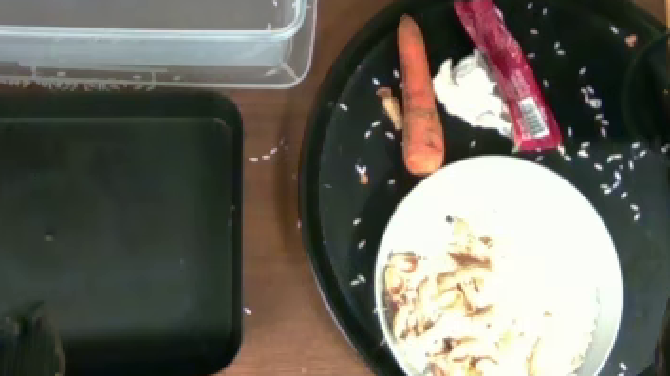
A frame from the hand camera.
Query: How far apart sideways are the gripper tips and the carrot @ (x=424, y=124), and in what direction?
Result: Right by 0.044 metres.
Query: In the approach direction, what's the distance between the fingertips and the carrot @ (x=424, y=124)?
Result: 0.336 metres.
